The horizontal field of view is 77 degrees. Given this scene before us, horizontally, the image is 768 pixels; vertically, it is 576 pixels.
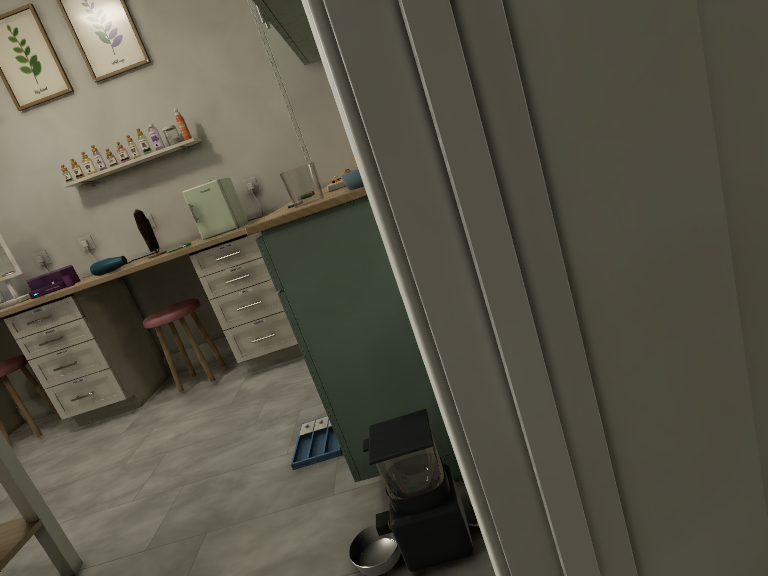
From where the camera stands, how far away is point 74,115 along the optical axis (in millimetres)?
2710

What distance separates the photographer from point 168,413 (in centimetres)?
252.2

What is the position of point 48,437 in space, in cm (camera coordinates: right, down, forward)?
(-194.7, 86.8, 278.3)

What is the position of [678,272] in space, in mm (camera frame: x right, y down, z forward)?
(218, -11, 354)

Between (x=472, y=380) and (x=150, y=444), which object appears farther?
(x=150, y=444)

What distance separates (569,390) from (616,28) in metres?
0.255

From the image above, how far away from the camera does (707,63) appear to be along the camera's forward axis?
1.220 feet

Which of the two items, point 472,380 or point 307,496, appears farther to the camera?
point 307,496

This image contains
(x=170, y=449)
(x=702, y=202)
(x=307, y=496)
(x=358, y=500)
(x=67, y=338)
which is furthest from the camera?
(x=67, y=338)

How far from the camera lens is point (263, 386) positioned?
2.445 metres

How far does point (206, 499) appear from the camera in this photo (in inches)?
64.98

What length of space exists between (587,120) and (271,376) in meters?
2.404

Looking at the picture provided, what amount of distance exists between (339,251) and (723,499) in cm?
88.0

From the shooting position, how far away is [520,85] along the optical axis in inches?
12.26

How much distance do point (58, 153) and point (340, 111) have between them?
3120mm

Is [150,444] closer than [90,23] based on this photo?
Yes

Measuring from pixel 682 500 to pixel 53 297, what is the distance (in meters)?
2.830

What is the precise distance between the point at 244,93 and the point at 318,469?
2.097 metres

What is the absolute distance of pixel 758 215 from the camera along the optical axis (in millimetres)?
405

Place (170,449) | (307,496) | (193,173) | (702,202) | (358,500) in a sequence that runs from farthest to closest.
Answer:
(193,173) > (170,449) > (307,496) > (358,500) > (702,202)

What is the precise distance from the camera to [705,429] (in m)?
0.391

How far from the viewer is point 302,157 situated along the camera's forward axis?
2.792 meters

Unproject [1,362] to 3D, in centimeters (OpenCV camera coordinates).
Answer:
(-229.1, 44.6, 287.2)
